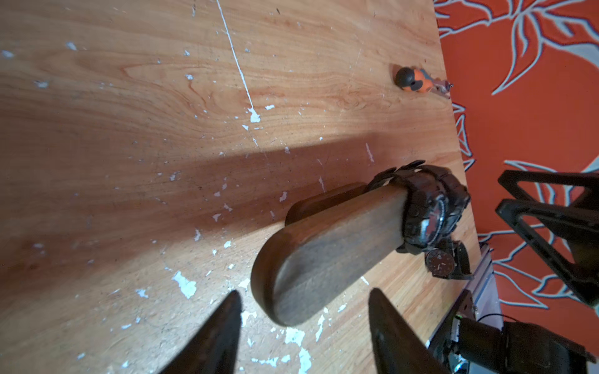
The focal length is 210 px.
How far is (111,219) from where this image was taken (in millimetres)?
130

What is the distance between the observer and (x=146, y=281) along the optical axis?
0.137m

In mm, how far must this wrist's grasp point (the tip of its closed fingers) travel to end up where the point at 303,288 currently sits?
16

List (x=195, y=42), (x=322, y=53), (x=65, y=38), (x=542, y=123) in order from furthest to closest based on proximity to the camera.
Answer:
(x=542, y=123) → (x=322, y=53) → (x=195, y=42) → (x=65, y=38)

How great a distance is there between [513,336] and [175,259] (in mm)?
486

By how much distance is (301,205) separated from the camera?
200 mm

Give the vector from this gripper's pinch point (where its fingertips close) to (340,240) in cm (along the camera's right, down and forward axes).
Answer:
(2.2, -1.7, 3.1)

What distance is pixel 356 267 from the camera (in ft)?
0.461

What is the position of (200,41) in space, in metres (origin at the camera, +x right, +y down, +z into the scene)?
(-0.086, -0.109, 0.175)

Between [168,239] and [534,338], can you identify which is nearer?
[168,239]

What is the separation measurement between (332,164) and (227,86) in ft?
0.444

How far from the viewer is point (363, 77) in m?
0.309

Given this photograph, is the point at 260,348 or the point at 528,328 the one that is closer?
the point at 260,348

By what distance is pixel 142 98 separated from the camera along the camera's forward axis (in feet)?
0.481

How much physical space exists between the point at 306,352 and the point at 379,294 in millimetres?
163

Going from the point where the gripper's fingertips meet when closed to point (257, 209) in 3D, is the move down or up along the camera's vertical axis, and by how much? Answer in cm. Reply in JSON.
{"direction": "up", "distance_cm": 2.6}

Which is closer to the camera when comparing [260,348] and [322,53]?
[260,348]

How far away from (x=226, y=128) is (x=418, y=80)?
1.089 ft

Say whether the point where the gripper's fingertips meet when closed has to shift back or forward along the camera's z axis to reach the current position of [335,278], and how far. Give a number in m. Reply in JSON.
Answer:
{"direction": "forward", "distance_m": 0.032}

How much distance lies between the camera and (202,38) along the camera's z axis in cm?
17.6

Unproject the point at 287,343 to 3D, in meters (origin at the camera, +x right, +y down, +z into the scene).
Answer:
(-0.014, 0.140, 0.192)

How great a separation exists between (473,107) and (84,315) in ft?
2.559

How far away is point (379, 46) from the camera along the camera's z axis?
346mm

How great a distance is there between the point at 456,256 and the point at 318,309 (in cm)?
38.6

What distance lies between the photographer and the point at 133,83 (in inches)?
5.69

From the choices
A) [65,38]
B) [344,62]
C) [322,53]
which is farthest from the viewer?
[344,62]

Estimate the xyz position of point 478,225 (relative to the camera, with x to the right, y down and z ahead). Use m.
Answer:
(0.503, 0.120, 0.602)
